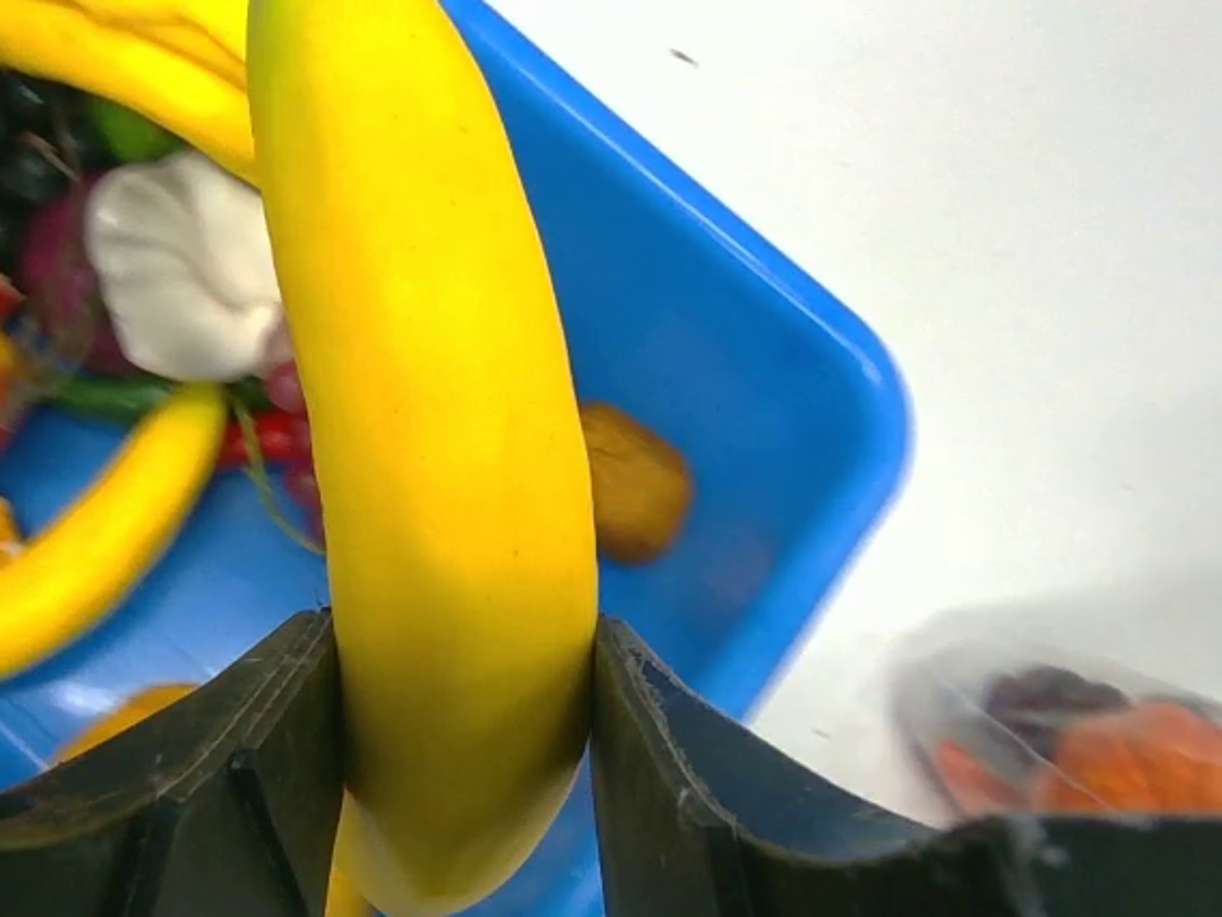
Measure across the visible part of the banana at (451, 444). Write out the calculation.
Actual span: about 3.5 cm
Edges: (315, 463), (579, 428)
Span in the image = sqrt((579 - 315)^2 + (463 - 428)^2) = 266 px
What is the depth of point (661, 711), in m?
0.100
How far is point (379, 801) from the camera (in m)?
0.137
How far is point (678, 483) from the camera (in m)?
0.356
